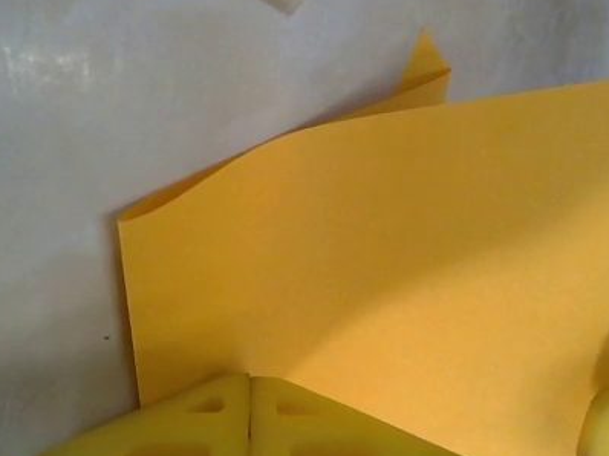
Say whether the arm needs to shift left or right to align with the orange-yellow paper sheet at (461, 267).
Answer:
right
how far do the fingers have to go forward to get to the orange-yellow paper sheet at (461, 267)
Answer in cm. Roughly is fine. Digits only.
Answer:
1
